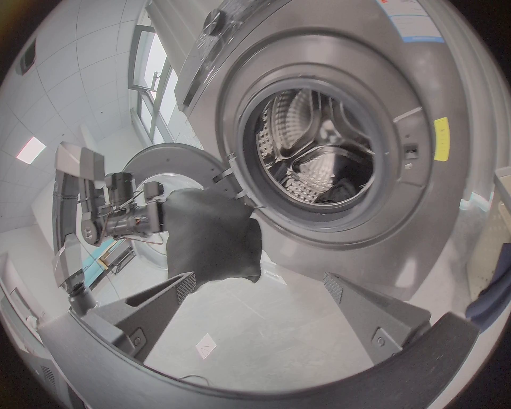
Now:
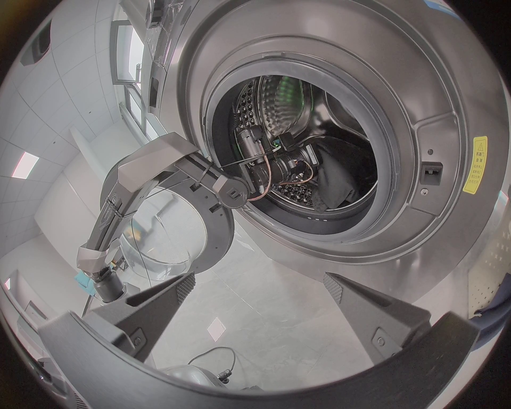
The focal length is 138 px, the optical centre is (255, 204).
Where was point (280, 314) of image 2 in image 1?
[284, 316]
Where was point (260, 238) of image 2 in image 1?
[267, 238]
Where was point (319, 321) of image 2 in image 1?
[324, 320]
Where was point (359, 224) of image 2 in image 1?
[361, 205]
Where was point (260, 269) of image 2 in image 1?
[263, 274]
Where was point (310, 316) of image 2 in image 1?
[315, 317]
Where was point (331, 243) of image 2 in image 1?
[337, 230]
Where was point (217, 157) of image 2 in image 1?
[241, 155]
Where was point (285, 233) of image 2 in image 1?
[294, 227]
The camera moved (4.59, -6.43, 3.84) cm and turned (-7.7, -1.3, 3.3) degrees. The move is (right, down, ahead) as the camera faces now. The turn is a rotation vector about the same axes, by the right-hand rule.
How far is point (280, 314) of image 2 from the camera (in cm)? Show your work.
Match in image 1: (284, 316)
Lens distortion: too large to triangulate
Depth by eye ≈ 43.0 cm
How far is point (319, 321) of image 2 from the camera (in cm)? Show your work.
Match in image 1: (324, 320)
Lens distortion: too large to triangulate
Depth by eye ≈ 34.7 cm
